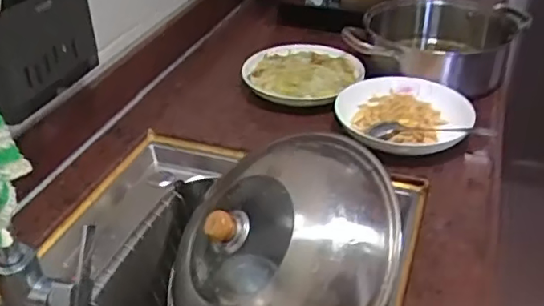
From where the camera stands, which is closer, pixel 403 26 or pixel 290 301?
pixel 290 301

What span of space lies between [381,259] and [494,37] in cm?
50.4

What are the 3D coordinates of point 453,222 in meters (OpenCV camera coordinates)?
(0.232, 0.089, 0.743)

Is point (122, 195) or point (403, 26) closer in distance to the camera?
point (122, 195)

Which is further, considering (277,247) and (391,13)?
(391,13)

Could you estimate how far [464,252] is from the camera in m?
0.70

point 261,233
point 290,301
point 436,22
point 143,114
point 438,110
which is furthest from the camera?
point 436,22

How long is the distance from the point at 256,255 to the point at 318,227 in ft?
0.35

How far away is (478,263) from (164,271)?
413 millimetres

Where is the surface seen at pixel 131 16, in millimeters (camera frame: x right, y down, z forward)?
(-259, -253, 1077)

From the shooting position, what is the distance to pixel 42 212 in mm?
743

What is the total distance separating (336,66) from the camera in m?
1.02

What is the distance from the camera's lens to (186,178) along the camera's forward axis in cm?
88.3

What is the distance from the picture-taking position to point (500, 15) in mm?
982

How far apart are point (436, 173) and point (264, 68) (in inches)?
14.66

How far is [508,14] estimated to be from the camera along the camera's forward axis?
984mm

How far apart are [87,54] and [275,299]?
416mm

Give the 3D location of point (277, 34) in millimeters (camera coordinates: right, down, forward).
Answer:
(11, -245, 1202)

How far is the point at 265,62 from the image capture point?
3.403 ft

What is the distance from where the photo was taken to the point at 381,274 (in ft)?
2.19

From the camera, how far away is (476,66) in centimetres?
94.1

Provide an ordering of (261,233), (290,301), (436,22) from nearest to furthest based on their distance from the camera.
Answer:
(290,301) < (261,233) < (436,22)

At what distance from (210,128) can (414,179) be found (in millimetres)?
349
